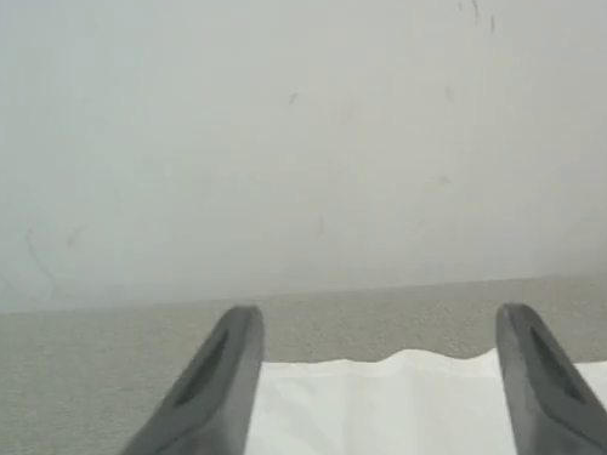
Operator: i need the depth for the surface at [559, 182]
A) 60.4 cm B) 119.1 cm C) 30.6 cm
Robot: A
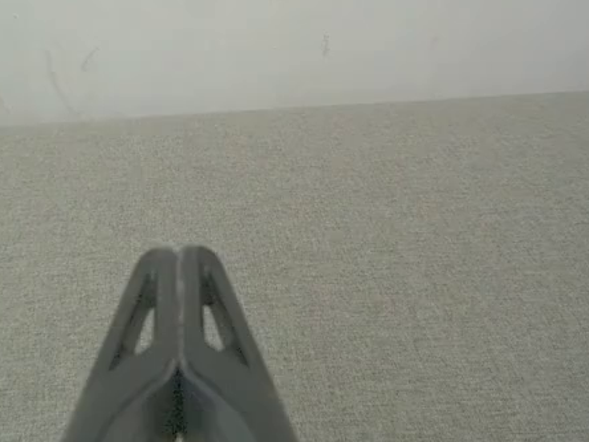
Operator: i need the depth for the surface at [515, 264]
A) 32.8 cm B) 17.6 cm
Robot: A
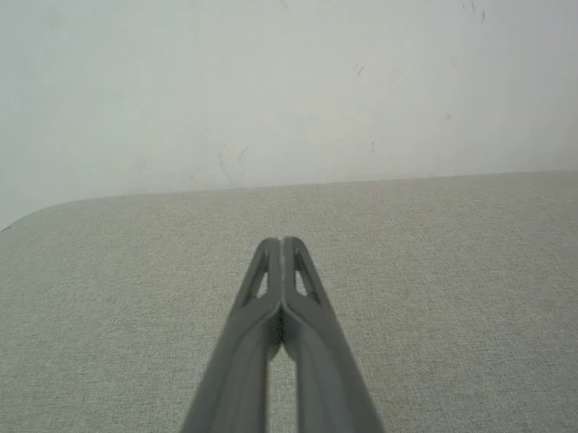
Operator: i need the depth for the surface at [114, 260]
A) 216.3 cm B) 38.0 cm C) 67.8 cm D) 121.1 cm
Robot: B
